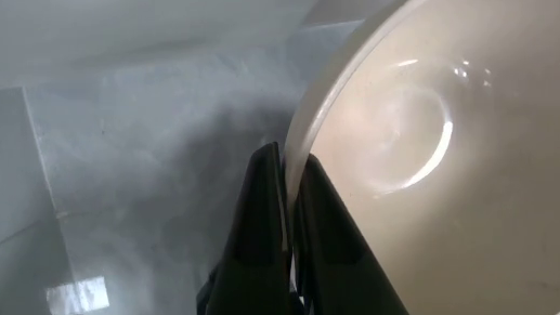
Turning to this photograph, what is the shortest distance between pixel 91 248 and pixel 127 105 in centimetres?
27.6

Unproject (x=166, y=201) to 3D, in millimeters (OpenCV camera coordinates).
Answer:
(-212, 82, 640)

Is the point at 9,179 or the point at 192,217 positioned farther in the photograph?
the point at 192,217

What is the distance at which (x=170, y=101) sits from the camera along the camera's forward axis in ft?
2.01

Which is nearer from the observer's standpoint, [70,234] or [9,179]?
[9,179]

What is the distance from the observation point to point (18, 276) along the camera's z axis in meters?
0.49

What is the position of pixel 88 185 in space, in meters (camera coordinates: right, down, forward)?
(-0.344, 0.050, 0.610)

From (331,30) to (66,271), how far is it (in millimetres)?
648

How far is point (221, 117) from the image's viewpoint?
2.079 ft

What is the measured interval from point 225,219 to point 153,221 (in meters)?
0.14

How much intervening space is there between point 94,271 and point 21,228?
17.1cm

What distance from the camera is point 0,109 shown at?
510 millimetres

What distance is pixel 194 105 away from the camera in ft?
2.04

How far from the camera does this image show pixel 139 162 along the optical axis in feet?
2.03

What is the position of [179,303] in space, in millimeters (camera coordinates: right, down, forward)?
(-200, 287, 671)

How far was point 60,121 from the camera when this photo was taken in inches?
23.05

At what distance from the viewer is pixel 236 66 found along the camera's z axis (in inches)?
24.64

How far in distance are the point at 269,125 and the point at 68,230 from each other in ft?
1.36

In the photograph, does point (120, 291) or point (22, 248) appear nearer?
point (22, 248)

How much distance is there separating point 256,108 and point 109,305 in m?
0.48

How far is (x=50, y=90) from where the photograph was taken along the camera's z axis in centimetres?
57.5
